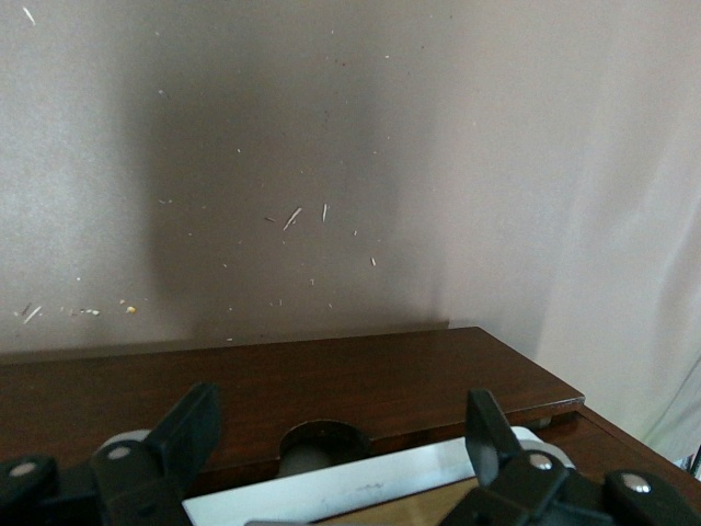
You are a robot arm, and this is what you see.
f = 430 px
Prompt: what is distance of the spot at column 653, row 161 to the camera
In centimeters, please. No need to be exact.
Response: I'd estimate 38 centimeters.

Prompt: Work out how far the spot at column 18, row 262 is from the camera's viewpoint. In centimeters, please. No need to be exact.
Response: The spot at column 18, row 262 sits about 21 centimeters away.

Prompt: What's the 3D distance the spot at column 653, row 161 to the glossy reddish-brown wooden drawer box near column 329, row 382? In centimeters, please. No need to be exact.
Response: Roughly 35 centimeters.

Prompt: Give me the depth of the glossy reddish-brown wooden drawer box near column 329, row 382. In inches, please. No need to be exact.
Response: Roughly 9 inches.

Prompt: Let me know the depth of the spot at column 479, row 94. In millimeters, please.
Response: Approximately 289 millimeters.

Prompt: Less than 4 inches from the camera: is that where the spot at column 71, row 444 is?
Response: no

